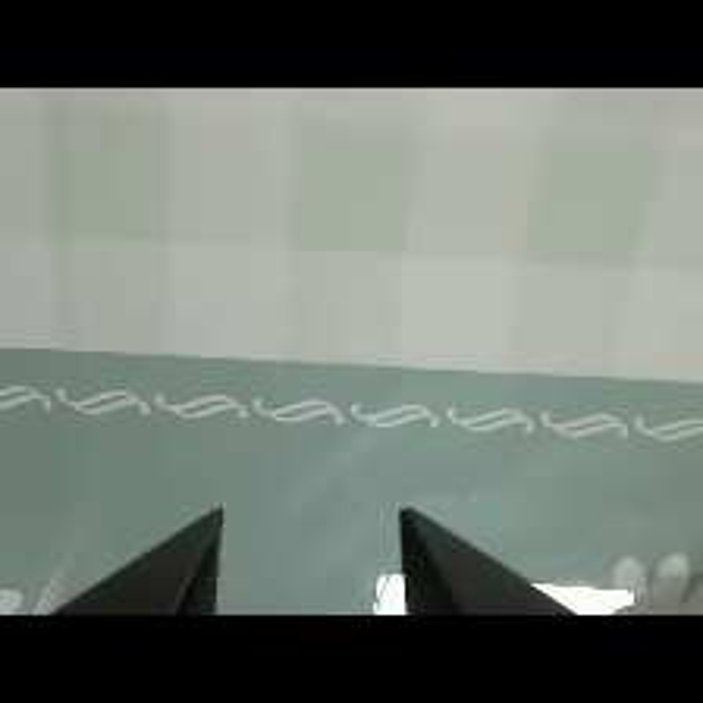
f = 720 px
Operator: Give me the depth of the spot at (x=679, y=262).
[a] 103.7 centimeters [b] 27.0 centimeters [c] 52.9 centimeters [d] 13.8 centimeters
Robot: [b] 27.0 centimeters
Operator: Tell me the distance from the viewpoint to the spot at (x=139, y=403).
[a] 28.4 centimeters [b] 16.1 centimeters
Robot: [a] 28.4 centimeters
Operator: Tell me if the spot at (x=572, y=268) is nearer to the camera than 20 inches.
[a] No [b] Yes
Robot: [b] Yes
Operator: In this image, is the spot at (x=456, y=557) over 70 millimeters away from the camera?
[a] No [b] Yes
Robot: [b] Yes
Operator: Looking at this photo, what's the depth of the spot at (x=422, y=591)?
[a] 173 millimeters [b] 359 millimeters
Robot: [a] 173 millimeters
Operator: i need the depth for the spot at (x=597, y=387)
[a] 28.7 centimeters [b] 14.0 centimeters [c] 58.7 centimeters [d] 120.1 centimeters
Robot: [a] 28.7 centimeters
